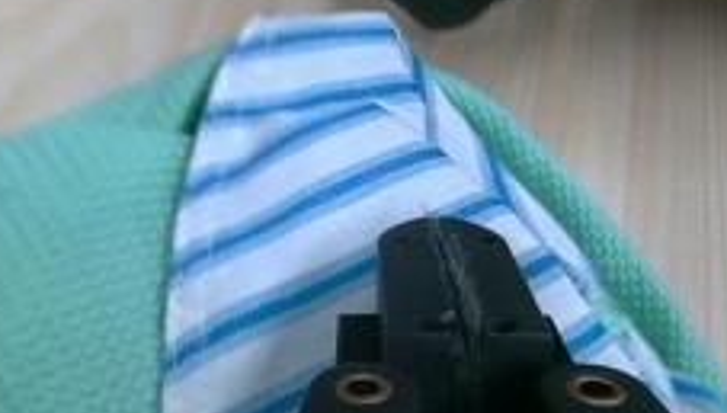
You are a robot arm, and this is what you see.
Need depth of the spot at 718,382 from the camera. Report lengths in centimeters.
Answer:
The range from the camera to the spot at 718,382 is 13.3 centimetres.
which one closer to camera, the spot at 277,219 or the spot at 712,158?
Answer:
The spot at 277,219 and the spot at 712,158 differ in depth, and the closer of them is the spot at 277,219.
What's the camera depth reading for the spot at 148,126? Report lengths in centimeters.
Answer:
The spot at 148,126 has a depth from the camera of 12.9 centimetres.
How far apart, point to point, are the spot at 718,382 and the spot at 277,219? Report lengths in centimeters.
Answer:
As the crow flies, the spot at 718,382 to the spot at 277,219 is 9.2 centimetres.
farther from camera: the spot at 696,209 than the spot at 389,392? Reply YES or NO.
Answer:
YES
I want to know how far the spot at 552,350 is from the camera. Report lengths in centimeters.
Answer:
The spot at 552,350 lies at roughly 7.8 centimetres from the camera.
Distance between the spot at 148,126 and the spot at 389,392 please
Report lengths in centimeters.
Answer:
Measured in 3D, the distance from the spot at 148,126 to the spot at 389,392 is 7.9 centimetres.
